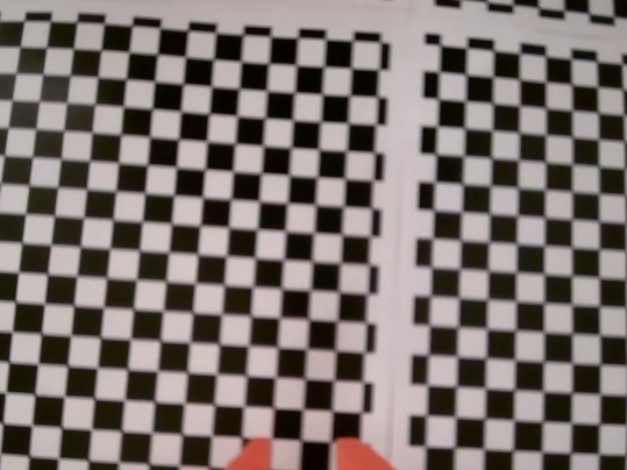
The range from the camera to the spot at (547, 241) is 11 centimeters.
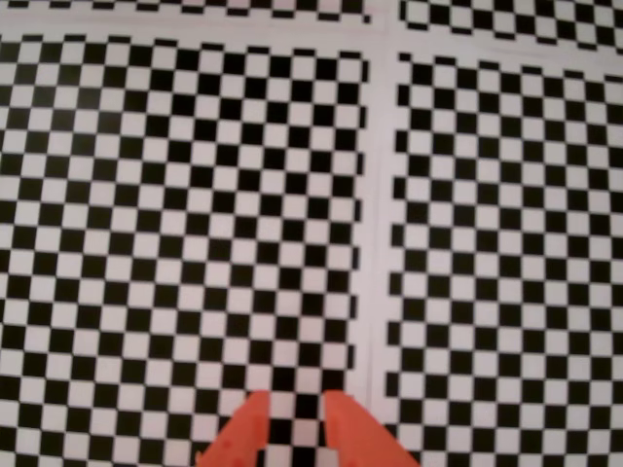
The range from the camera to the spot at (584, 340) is 11 centimeters.
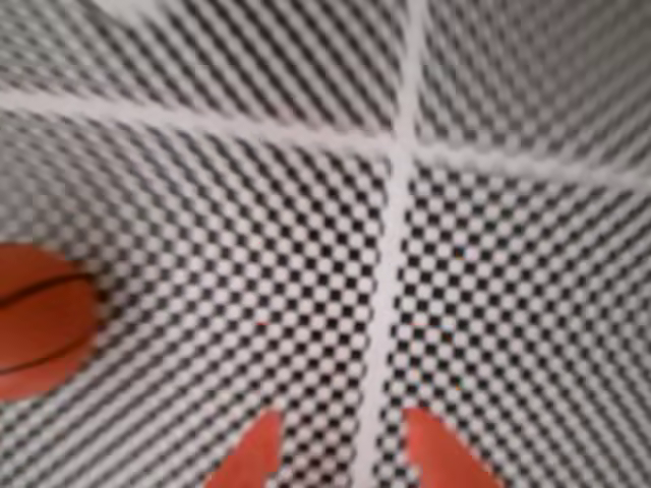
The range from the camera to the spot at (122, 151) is 17 centimeters.
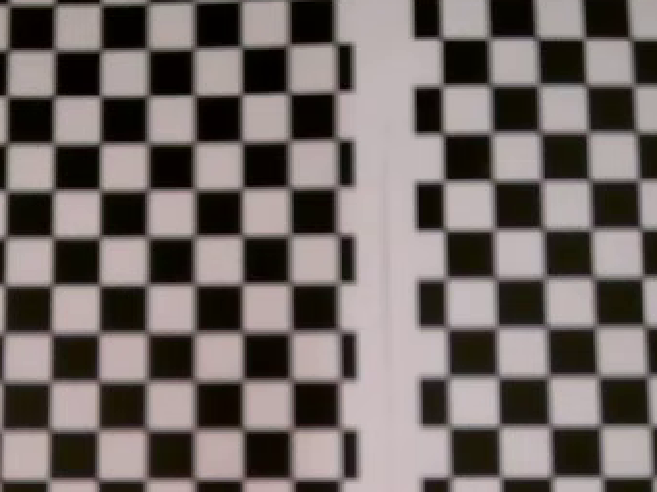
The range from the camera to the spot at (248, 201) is 10 centimeters.
